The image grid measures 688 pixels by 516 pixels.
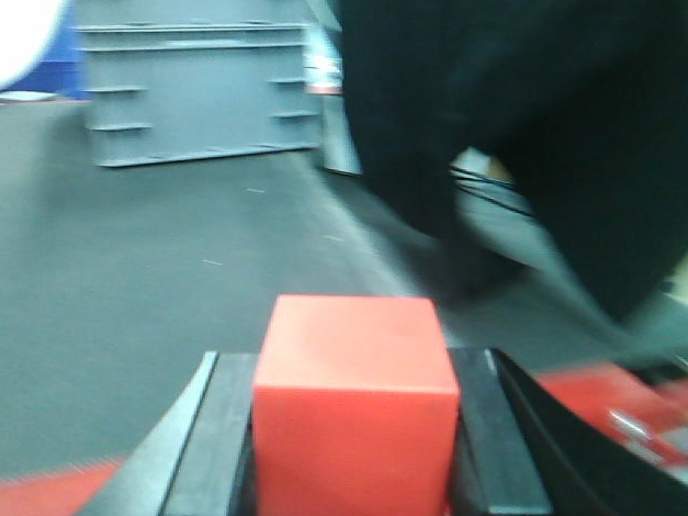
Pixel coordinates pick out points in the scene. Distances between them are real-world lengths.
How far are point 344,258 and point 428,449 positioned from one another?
61.9 centimetres

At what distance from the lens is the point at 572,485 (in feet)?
0.245

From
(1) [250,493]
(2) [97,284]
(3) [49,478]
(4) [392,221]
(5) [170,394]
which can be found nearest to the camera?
(1) [250,493]

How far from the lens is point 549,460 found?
81 millimetres

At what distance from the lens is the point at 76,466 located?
1.301 ft

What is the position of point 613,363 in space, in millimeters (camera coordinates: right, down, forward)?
(253, 99, 517)

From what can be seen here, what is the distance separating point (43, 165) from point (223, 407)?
106.5 cm

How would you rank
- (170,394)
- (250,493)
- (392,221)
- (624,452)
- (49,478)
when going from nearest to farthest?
(624,452), (250,493), (49,478), (170,394), (392,221)

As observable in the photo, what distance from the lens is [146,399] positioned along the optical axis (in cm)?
46.1

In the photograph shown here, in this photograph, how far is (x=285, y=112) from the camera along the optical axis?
3.486ft

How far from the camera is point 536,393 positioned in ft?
0.319

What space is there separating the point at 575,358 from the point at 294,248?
1.213ft

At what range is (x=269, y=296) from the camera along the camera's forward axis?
0.619 metres

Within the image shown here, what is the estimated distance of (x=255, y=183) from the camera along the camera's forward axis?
94.0cm

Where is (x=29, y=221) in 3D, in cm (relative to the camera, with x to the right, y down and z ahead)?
(-45.4, -5.3, 79.1)

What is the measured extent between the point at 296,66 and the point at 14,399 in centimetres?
78.0

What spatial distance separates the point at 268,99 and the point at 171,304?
22.47 inches

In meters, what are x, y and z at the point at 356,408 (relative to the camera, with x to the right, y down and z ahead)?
(0.002, 0.024, 0.086)

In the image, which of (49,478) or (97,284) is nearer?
(49,478)

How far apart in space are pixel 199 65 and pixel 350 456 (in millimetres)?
996

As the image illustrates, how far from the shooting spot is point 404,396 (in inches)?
3.41

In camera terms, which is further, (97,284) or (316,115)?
(316,115)

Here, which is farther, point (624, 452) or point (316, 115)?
point (316, 115)
